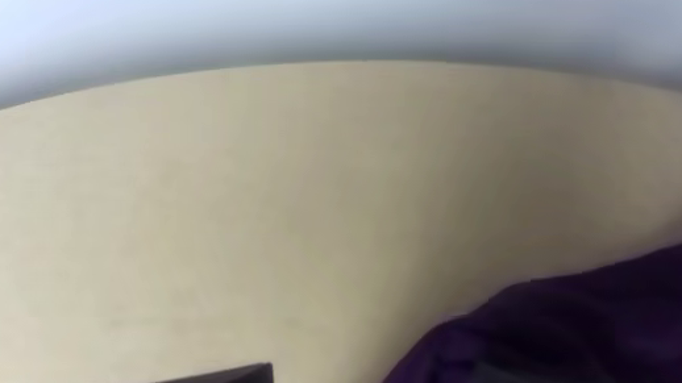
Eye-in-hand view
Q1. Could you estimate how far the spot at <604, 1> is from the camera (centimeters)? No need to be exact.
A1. 37 cm

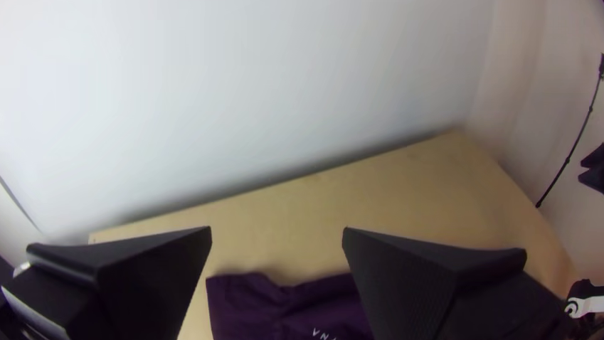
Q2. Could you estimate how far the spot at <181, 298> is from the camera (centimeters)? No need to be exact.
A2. 7 cm

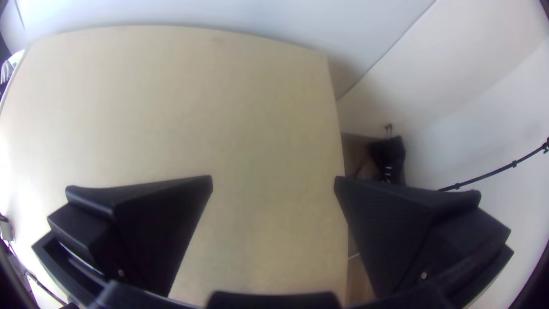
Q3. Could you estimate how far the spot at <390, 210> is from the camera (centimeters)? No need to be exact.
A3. 6 cm

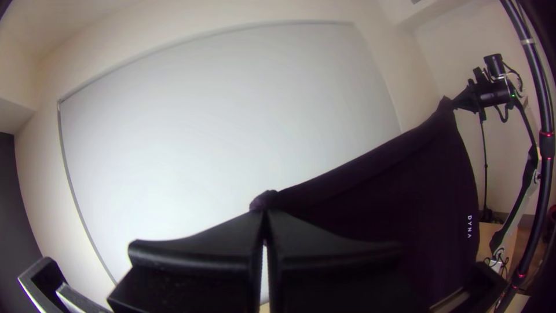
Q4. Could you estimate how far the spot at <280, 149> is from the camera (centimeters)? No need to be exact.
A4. 86 cm

